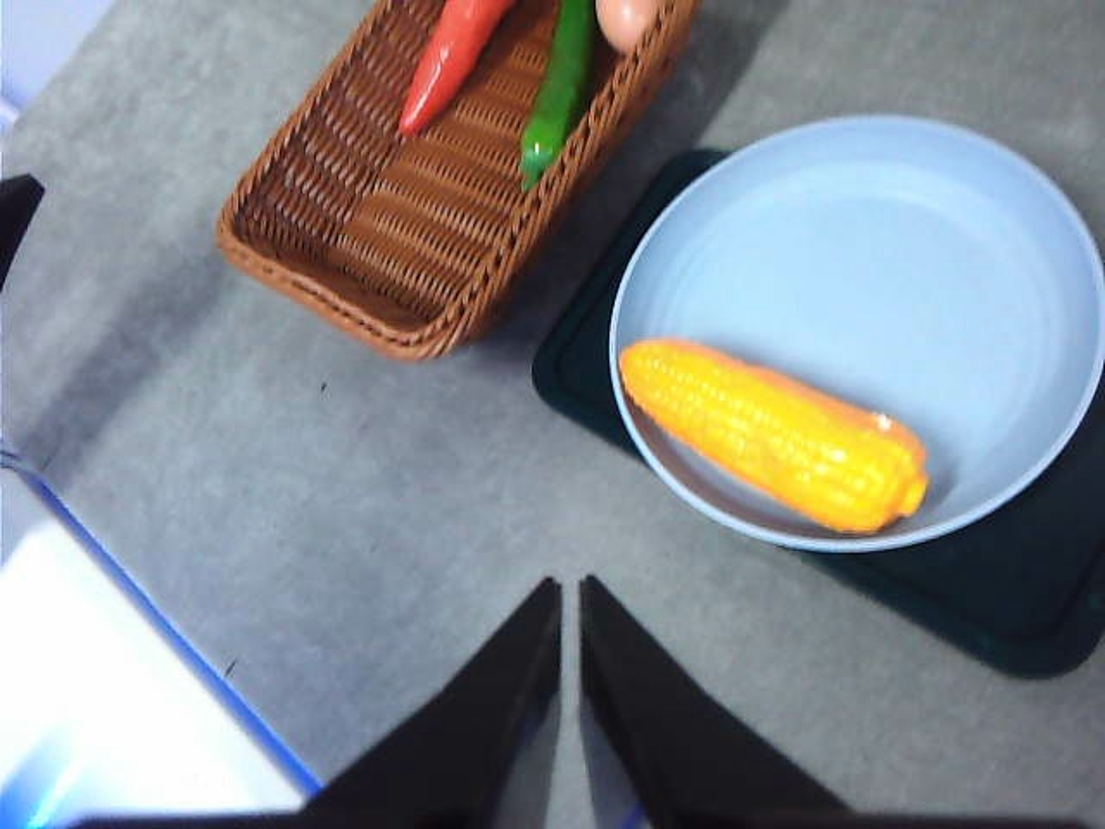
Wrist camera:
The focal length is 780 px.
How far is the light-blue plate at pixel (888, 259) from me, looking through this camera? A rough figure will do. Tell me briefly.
Its depth is about 36 cm.
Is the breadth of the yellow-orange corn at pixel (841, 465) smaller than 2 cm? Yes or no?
no
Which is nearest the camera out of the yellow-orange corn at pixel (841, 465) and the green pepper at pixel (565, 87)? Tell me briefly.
Going with the yellow-orange corn.
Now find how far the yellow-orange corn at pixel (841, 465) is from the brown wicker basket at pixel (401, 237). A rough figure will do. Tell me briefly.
Just about 29 cm.
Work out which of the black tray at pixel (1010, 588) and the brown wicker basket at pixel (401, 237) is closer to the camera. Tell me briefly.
The black tray sits closer.
